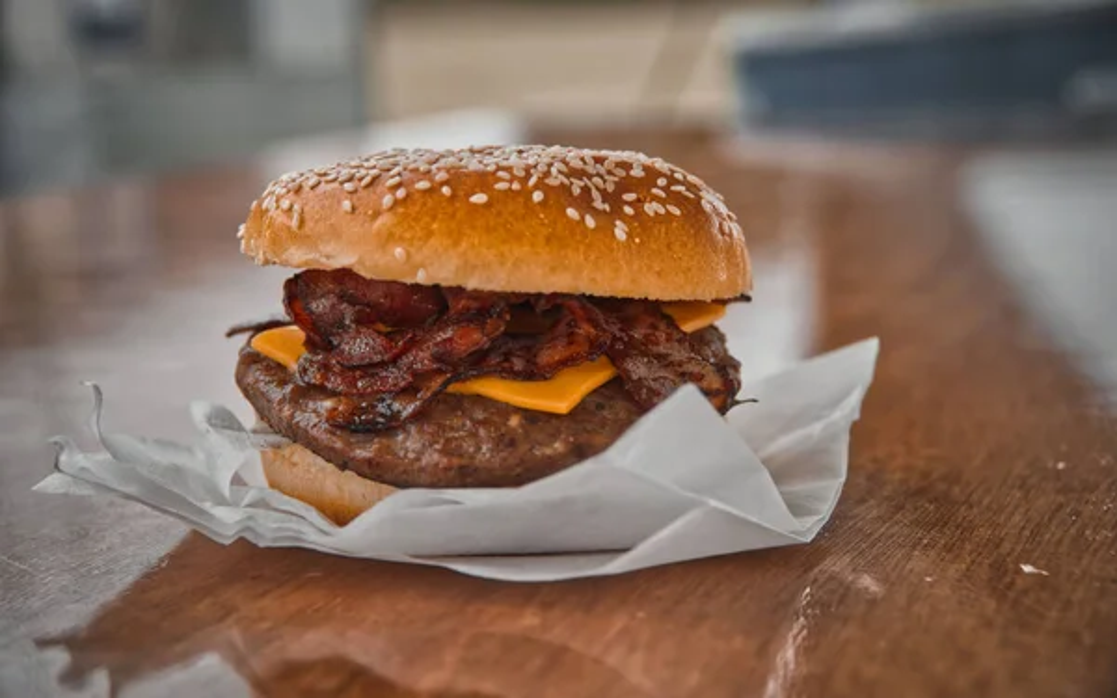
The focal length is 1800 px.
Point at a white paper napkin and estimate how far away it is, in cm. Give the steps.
Location: (542, 518)
Opposite edges: (36, 488), (840, 473)
Size in the image = sqrt((840 - 36)^2 + (488 - 473)^2) = 804 px
True size: about 17.7 cm
Distance = focal length * true size / size in the image = 1800 * 17.7 / 804 = 39.6 cm
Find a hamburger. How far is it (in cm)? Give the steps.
Location: (481, 313)
Opposite edges: (239, 369), (745, 254)
Size in the image = sqrt((745 - 239)^2 + (369 - 254)^2) = 519 px
True size: about 11.9 cm
Distance = focal length * true size / size in the image = 1800 * 11.9 / 519 = 41.3 cm
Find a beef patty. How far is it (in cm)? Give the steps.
Location: (449, 429)
Opposite edges: (255, 410), (732, 362)
Size in the image = sqrt((732 - 255)^2 + (410 - 362)^2) = 479 px
True size: about 10.8 cm
Distance = focal length * true size / size in the image = 1800 * 10.8 / 479 = 40.6 cm
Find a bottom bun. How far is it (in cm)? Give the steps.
Location: (321, 483)
Opposite edges: (261, 458), (375, 503)
Size in the image = sqrt((375 - 261)^2 + (503 - 458)^2) = 123 px
True size: about 2.8 cm
Distance = focal length * true size / size in the image = 1800 * 2.8 / 123 = 41.0 cm
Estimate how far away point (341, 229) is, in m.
0.41
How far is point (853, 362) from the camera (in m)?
0.50
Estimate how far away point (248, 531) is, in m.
0.40
